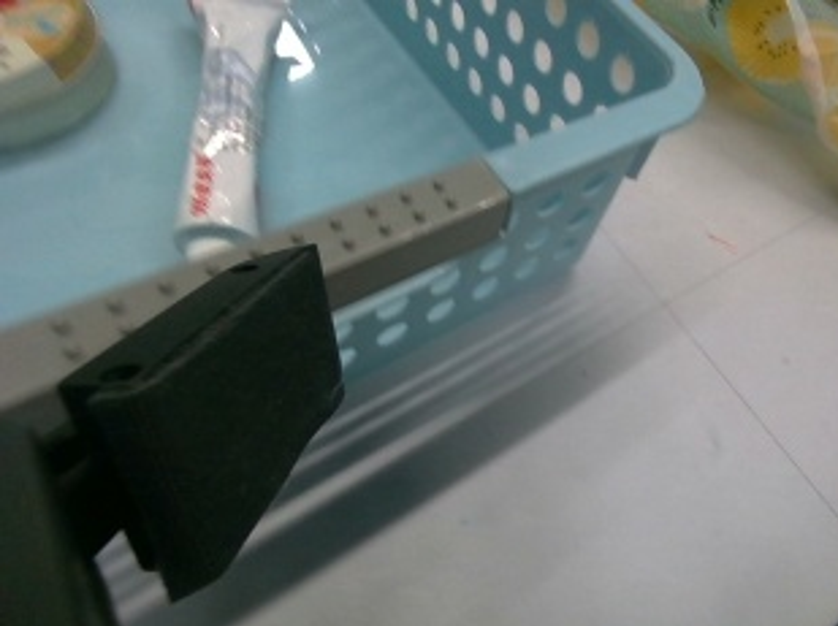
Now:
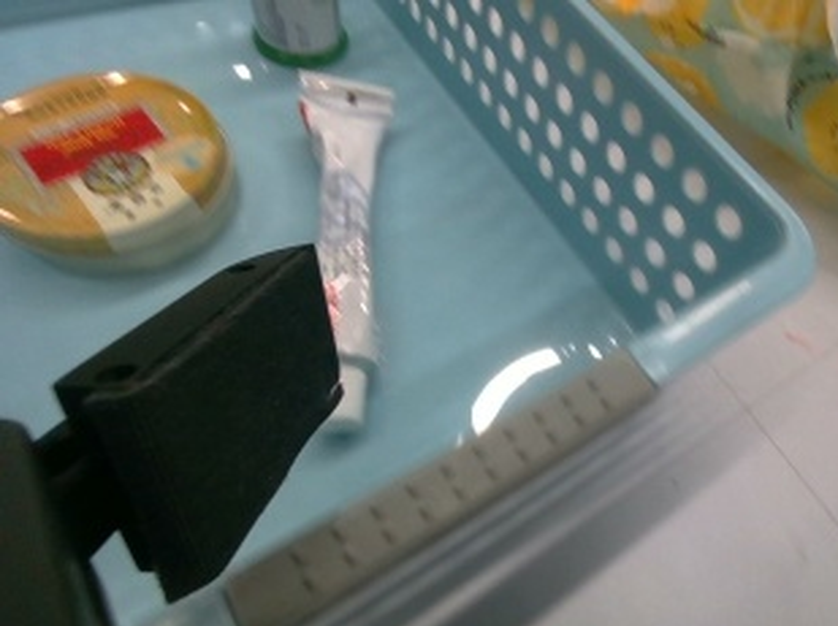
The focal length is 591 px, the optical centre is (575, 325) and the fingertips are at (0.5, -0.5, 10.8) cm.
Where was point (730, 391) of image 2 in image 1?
[647, 287]
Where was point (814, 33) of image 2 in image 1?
out of view
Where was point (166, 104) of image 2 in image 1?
out of view
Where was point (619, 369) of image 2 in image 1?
[469, 173]
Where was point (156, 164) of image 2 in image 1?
[4, 26]
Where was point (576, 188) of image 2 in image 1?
[459, 47]
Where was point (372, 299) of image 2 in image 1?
[255, 173]
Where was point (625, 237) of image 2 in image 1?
[505, 89]
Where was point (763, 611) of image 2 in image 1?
[670, 495]
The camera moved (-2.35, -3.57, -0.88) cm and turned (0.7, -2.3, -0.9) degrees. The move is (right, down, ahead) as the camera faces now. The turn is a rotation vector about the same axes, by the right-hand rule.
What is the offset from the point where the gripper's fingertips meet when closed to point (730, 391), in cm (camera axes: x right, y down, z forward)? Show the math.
Same point in image 1: (647, 287)
Lens distortion: small
Corrected for the turn = (647, 287) rotated by (-0.7, 2.3, 0.9) degrees = (672, 295)
Parallax in y = 295 − 391 = -96 px
Pixels from centre = 295 − 325 = -30 px
Depth = (focal length × move down − pixels from centre × move ahead) / parallax = (591 × (-3.57) − (-30) × (-0.88)) / (-96) = (-2109.87 − 26.4) / (-96) = -2136.27 / (-96) = 22.3 cm
Right of the camera = (x − centre x) × depth / focal length = (730 − 575) × 22.3 / 591 = 5.8 cm
Down from the camera = (y − centre y) × depth / focal length = (391 − 325) × 22.3 / 591 = 2.5 cm
Offset = (right, down, depth) − fingertips = (5.8, 2.5, 22.3) − (0.5, -0.5, 10.8) = (5.3, 3.0, 11.5) cm
If I closed now, would that point be between the fingertips? no
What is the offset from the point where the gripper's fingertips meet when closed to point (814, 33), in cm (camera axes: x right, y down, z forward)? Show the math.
Same point in image 1: out of view, so can't triangulate
Depth by eye ≈ 23.5 cm
Right of the camera = (x − centre x) × depth / focal length = (814 − 575) × 23.5 / 591 = 9.5 cm
Down from the camera = (y − centre y) × depth / focal length = (33 − 325) × 23.5 / 591 = -11.6 cm
Offset = (right, down, depth) − fingertips = (9.5, -11.6, 23.5) − (0.5, -0.5, 10.8) = (9.0, -11.1, 12.7) cm
If I closed now, would that point be between the fingertips? no
